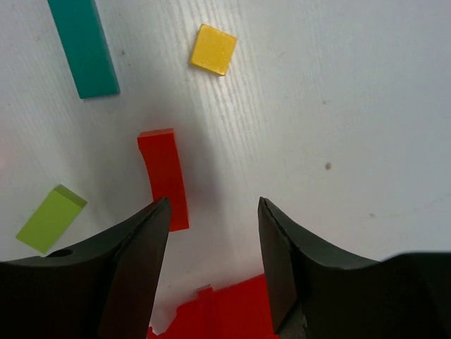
- Sweeping the yellow cube at (215, 45) closer to the lime-green block at (57, 212): fingers go on which side of the yellow cube at (215, 45), left or right, in the camera view? Return JSON.
- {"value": "right"}
- If the camera photo were rotated 360 degrees, which side of the lime-green block at (57, 212) would the red block at (157, 145) appear on: right or left? Return JSON.
- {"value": "right"}
- Taking error as where the robot ended minus where it should be, in image x increasing rightward: if it should be at the red block at (157, 145) but ended at the teal bar, is the error negative or positive? Return JSON.
- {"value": "negative"}
- Coming at the yellow cube at (215, 45) from the same side as the teal bar: is that the right or left in the camera image? Return JSON.
- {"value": "left"}
